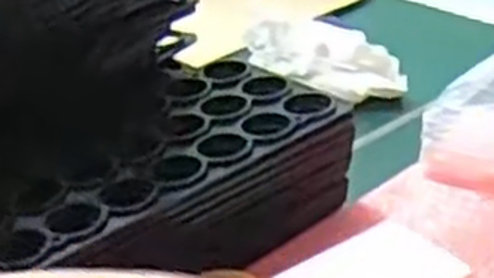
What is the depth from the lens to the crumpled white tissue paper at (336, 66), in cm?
63.4
